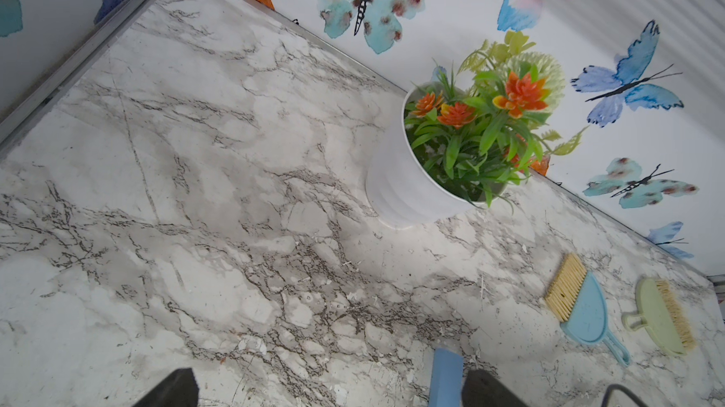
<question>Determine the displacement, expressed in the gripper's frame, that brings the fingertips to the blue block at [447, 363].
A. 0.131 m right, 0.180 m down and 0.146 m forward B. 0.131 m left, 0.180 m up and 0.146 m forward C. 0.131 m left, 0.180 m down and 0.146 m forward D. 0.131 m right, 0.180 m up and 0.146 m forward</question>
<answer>A</answer>
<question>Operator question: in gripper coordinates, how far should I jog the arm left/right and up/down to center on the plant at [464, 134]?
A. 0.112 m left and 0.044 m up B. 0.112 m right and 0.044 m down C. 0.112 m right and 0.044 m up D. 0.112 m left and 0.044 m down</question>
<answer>C</answer>
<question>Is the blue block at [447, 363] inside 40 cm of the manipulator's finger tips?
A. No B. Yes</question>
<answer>B</answer>
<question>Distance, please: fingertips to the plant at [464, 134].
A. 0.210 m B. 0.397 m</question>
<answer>A</answer>
